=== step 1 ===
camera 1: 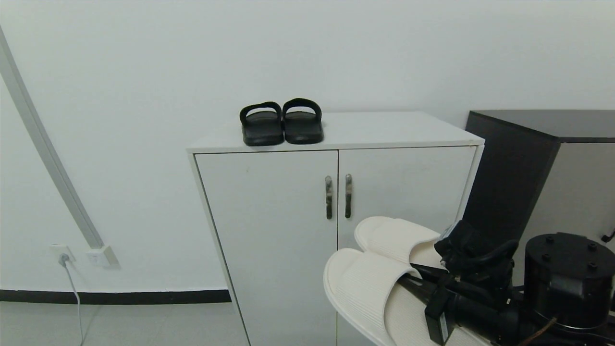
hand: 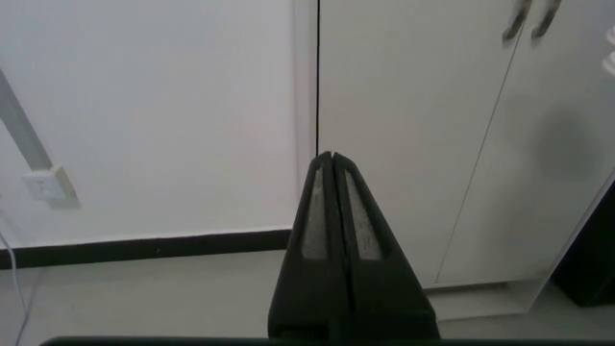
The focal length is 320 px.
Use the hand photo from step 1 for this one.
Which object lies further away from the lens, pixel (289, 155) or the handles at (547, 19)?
pixel (289, 155)
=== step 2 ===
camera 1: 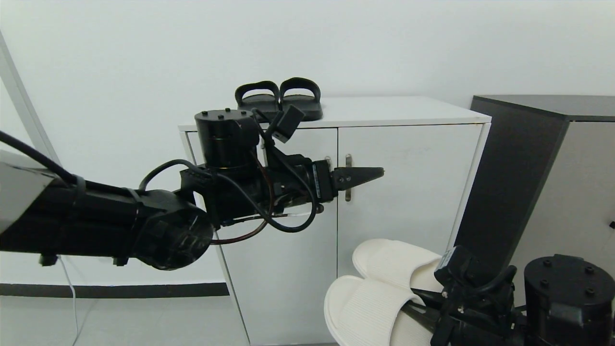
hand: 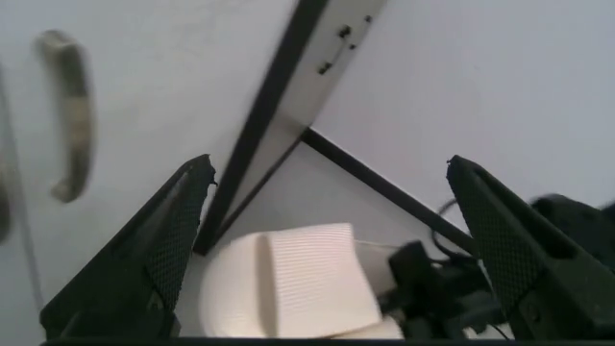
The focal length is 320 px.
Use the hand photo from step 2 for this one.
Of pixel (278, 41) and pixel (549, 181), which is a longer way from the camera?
pixel (549, 181)
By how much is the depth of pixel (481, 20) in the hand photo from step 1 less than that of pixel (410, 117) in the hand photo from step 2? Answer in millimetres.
507 mm
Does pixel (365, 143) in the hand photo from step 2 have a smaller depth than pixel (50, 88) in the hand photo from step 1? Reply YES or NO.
NO
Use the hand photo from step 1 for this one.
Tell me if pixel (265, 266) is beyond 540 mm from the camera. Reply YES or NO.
YES
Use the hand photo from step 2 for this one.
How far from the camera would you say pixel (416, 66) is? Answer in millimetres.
774 mm
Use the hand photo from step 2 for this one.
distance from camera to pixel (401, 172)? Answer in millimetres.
920 mm
